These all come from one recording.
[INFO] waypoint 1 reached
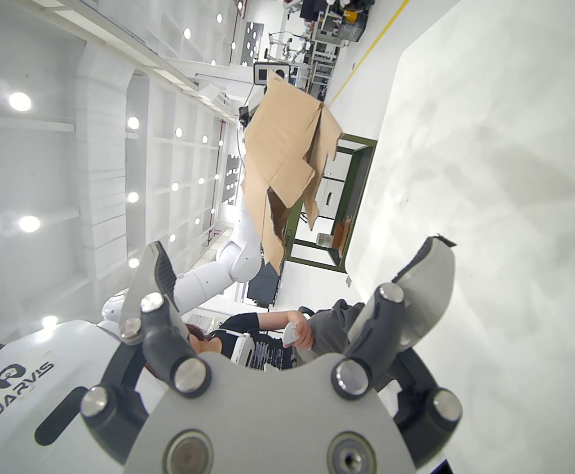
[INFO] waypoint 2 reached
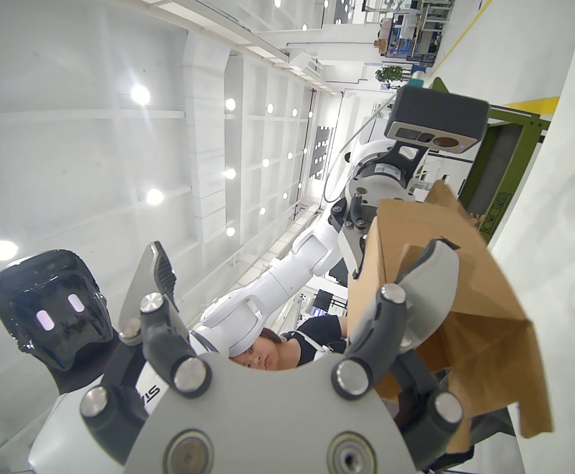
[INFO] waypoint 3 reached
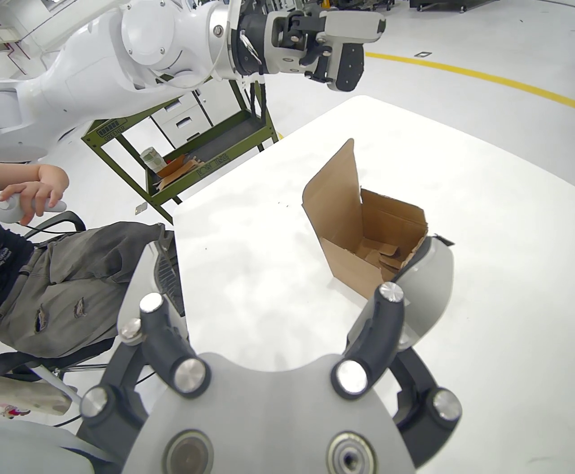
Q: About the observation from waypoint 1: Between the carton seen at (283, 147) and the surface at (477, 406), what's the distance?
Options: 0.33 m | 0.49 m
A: 0.33 m
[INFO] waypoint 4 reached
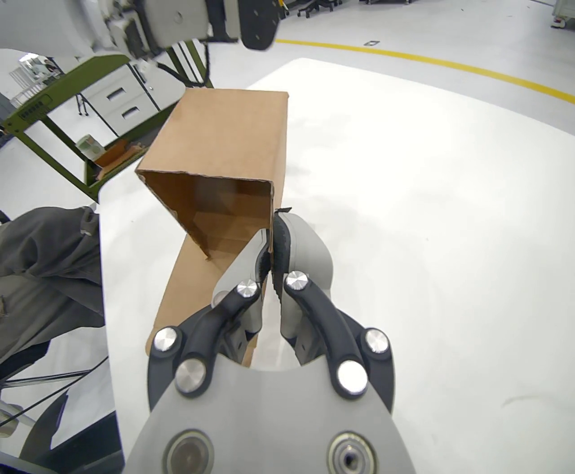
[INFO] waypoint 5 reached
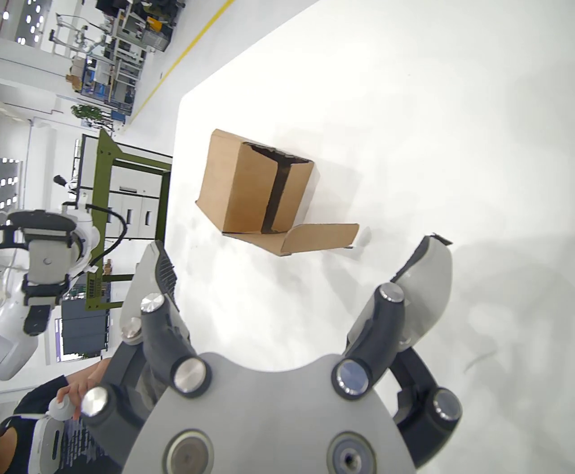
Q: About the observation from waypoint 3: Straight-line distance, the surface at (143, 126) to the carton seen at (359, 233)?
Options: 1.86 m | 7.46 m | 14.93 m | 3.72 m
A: 3.72 m
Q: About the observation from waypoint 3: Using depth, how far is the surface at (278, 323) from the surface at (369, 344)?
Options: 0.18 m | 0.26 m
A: 0.26 m
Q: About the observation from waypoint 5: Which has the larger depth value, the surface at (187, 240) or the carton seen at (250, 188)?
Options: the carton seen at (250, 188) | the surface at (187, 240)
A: the surface at (187, 240)
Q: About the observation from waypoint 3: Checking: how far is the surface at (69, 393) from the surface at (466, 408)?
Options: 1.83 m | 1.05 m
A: 1.05 m
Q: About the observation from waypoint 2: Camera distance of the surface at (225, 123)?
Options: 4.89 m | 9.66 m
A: 4.89 m
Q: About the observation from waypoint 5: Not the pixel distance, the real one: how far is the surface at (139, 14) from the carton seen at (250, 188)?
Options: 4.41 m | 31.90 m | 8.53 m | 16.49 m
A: 4.41 m
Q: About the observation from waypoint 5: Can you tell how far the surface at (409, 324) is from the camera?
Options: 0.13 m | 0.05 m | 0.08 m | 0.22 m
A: 0.08 m
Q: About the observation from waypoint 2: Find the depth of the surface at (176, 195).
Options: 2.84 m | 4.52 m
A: 4.52 m
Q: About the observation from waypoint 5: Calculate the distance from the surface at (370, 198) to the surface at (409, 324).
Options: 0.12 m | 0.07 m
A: 0.12 m
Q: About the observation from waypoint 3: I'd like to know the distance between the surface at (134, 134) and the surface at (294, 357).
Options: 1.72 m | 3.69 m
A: 3.69 m
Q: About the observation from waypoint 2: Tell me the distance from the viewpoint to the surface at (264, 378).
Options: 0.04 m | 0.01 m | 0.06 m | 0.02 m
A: 0.06 m
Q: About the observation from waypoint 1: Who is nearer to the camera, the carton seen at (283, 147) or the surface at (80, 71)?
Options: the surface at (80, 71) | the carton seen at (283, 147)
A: the carton seen at (283, 147)
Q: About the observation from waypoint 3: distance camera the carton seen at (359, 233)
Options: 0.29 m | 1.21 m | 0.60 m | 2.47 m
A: 0.29 m
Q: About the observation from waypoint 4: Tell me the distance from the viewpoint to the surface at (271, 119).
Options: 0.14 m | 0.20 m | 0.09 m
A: 0.14 m
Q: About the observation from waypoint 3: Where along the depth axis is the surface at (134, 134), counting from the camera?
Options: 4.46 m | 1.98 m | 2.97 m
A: 2.97 m
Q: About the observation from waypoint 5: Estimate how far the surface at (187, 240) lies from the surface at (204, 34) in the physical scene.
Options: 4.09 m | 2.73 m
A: 2.73 m
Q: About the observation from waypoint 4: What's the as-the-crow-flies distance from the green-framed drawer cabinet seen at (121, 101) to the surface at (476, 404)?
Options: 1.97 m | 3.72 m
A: 1.97 m
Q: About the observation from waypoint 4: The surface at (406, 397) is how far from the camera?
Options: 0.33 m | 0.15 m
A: 0.15 m
